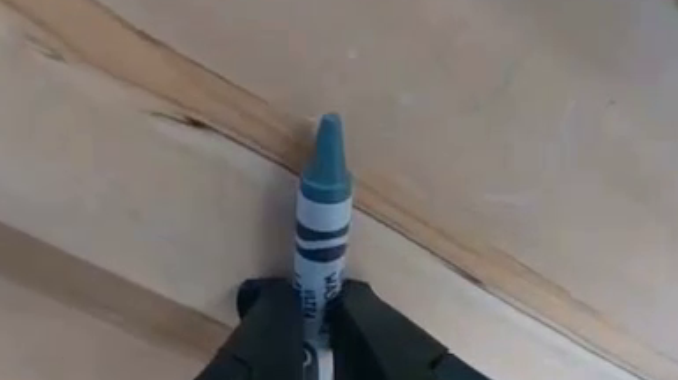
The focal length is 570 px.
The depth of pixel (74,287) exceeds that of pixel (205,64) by two centimetres.
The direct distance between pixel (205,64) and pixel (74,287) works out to five centimetres.
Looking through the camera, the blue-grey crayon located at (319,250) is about nine centimetres away.
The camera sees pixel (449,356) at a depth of eight centimetres.
